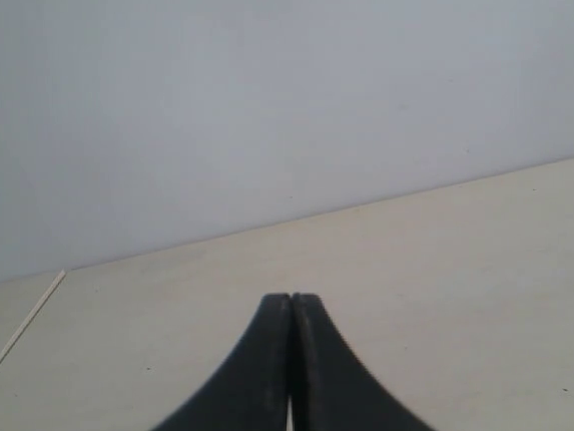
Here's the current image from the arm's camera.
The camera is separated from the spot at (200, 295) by 57.6 centimetres.
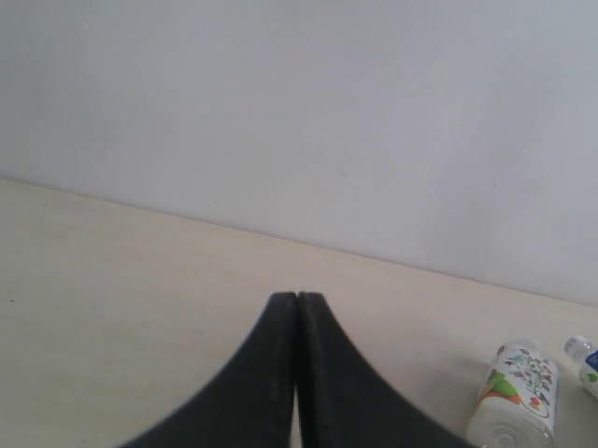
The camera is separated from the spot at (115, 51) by 57.9 centimetres.
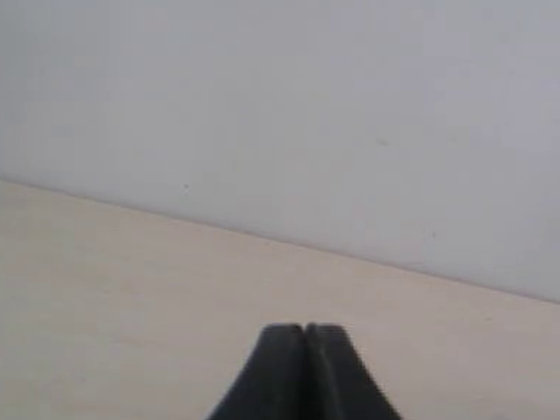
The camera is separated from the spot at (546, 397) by 57.1 centimetres.
